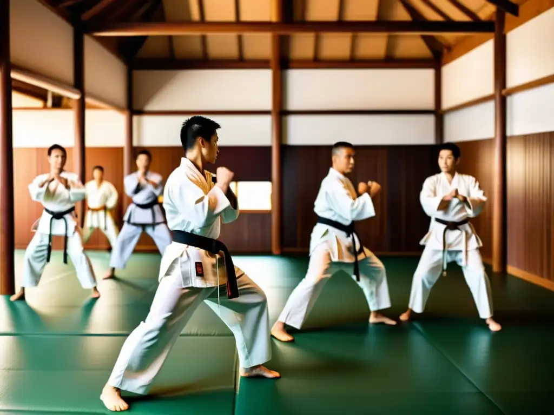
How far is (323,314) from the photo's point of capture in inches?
183

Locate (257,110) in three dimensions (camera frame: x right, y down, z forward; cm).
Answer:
(-29, -144, 876)

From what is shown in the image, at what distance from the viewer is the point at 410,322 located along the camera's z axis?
4.37m

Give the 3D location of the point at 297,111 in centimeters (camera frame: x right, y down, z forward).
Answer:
(30, -141, 870)

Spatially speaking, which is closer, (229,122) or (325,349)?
(325,349)

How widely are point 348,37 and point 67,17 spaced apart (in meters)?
3.83

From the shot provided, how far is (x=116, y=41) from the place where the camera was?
8.33 metres

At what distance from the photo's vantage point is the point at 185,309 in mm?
2756

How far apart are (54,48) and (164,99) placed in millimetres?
2622

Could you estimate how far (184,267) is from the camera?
271 cm

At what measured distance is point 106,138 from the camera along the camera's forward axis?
9031mm

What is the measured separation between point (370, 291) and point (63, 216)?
2631mm

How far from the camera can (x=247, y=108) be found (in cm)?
879

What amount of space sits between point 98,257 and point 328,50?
14.5ft

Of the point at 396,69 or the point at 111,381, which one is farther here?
the point at 396,69

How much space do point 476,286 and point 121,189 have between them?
6153mm

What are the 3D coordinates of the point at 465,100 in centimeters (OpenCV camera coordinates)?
(245, -140, 771)

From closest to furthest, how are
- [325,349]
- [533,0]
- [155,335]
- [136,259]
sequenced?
[155,335]
[325,349]
[533,0]
[136,259]

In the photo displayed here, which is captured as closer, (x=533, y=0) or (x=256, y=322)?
(x=256, y=322)

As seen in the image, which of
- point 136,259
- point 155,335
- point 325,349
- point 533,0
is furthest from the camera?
point 136,259

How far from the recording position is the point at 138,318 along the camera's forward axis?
443 centimetres

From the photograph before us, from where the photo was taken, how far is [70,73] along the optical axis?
22.4ft

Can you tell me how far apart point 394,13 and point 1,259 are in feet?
19.8
